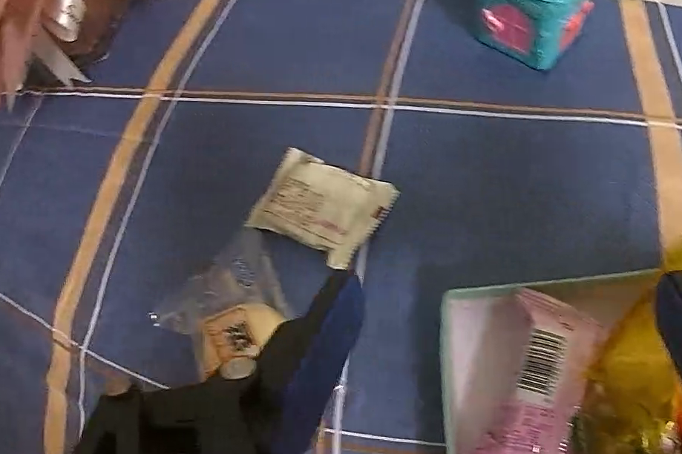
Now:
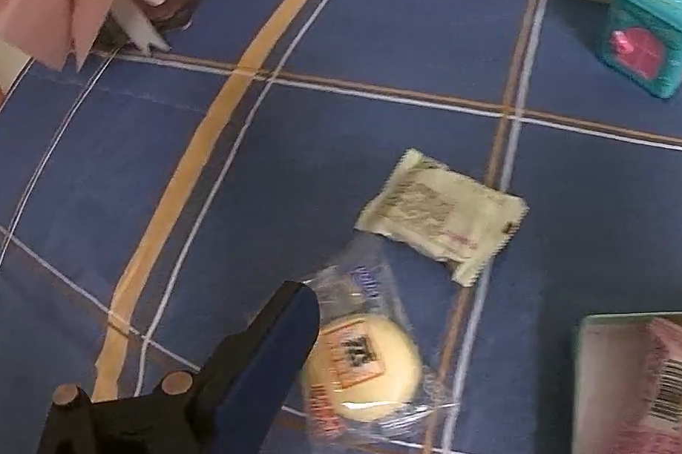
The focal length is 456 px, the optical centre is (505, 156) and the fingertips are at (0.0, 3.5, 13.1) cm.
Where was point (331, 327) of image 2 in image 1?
[212, 316]
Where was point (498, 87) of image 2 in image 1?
[374, 79]
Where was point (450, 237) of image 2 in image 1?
[322, 225]
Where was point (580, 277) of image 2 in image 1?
[456, 253]
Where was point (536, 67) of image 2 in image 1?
[412, 55]
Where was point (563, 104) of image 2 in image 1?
[437, 87]
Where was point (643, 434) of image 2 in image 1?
[514, 407]
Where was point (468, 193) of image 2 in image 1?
[339, 183]
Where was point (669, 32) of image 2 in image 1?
[531, 3]
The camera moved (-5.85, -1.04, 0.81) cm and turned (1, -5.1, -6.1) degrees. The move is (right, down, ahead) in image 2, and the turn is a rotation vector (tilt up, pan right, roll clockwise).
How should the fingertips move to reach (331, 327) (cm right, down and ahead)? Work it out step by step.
Same point in image 1: (212, 316)
Lens distortion: too large to triangulate
Estimated depth ≈ 19.1 cm
Right of the camera ≈ -8.2 cm
Down from the camera ≈ 8.0 cm
From the fingertips = (right, down, depth) − fingertips = (-8.2, 8.0, 19.1) − (0.0, 3.5, 13.1) = (-8.2, 4.5, 6.0) cm
Between the fingers? no
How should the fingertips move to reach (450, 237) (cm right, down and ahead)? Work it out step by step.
Same point in image 1: (322, 225)
Lens distortion: too large to triangulate
Estimated depth ≈ 25.4 cm
Right of the camera ≈ -3.2 cm
Down from the camera ≈ 4.6 cm
From the fingertips = (right, down, depth) − fingertips = (-3.2, 4.6, 25.4) − (0.0, 3.5, 13.1) = (-3.2, 1.1, 12.3) cm
Between the fingers? no
